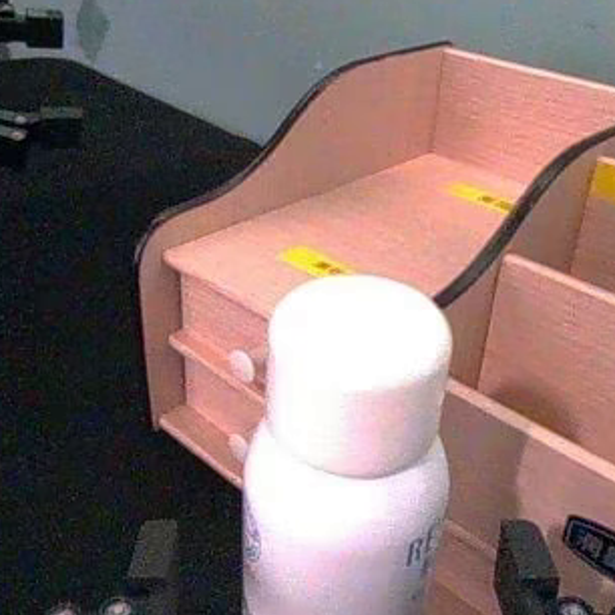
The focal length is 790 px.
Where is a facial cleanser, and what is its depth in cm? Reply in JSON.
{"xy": [348, 515], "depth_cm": 15.3}
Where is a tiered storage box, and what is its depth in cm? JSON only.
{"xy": [328, 214], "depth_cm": 34.1}
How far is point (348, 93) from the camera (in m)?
0.347
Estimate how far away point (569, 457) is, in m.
0.204
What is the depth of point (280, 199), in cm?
34.1
